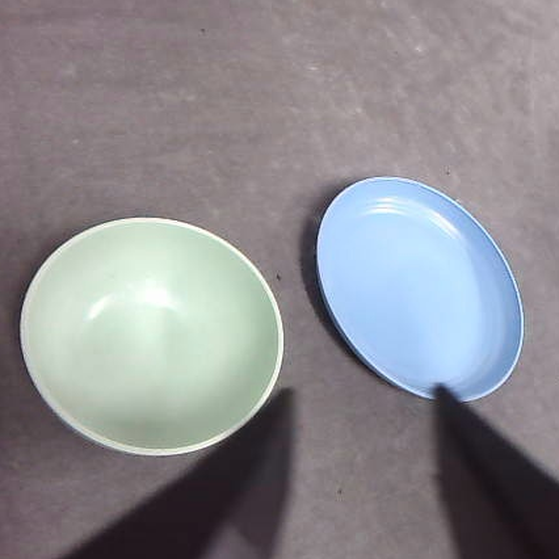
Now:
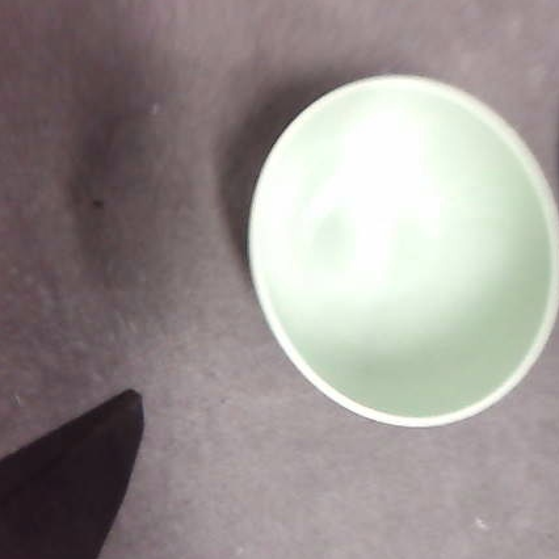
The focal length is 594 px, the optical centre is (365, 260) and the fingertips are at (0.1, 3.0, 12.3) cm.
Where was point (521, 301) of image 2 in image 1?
[262, 362]
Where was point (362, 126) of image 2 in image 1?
[119, 256]
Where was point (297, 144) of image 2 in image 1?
[60, 270]
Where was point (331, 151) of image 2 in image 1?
[96, 277]
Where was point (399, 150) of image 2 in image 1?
[156, 272]
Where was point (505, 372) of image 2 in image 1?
[249, 408]
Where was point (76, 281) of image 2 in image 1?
out of view
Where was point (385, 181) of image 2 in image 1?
[149, 297]
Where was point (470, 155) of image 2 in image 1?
[211, 268]
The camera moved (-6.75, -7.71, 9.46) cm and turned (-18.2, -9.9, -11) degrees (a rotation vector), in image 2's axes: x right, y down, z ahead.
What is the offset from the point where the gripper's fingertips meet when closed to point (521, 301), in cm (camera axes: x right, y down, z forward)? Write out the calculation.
In image 1: (262, 362)
Lens distortion: small
Corrected for the turn = (262, 362) rotated by (18.2, 9.9, 11) degrees = (367, 161)
Shift in x = 367 - 521 = -154 px
Pixels from centre = 367 - 365 = 2 px
Depth = (focal length * move right - pixels from centre * move ahead) / shift = (594 * (-6.75) - 2 * 9.46) / (-154) = (-4009.5 - 18.92) / (-154) = -4028.42 / (-154) = 26.2 cm
Right of the camera = (x - centre x) * depth / focal length = (521 - 365) * 26.2 / 594 = 6.9 cm
Down from the camera = (y - centre y) * depth / focal length = (301 - 260) * 26.2 / 594 = 1.8 cm
From the fingertips = (right, down, depth) - fingertips = (6.9, 1.8, 26.2) - (0.1, 3.0, 12.3) = (6.8, -1.2, 13.9) cm
Would closing now pinch that exact spot? no
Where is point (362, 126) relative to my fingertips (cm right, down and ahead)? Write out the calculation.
In image 1: (119, 256)
Lens distortion: small
Corrected for the turn = (119, 256) rotated by (18.2, 9.9, 11) degrees = (244, 28)
Shift in x = 244 - 362 = -118 px
Pixels from centre = 244 - 365 = -121 px
Depth = (focal length * move right - pixels from centre * move ahead) / shift = (594 * (-6.75) - (-121) * 9.46) / (-118) = (-4009.5 - (-1144.66)) / (-118) = -2864.84 / (-118) = 24.3 cm
Right of the camera = (x - centre x) * depth / focal length = (362 - 365) * 24.3 / 594 = -0.1 cm
Down from the camera = (y - centre y) * depth / focal length = (126 - 260) * 24.3 / 594 = -5.5 cm
From the fingertips = (right, down, depth) - fingertips = (-0.1, -5.5, 24.3) - (0.1, 3.0, 12.3) = (-0.2, -8.5, 12.0) cm
Would closing now pinch that exact spot? no
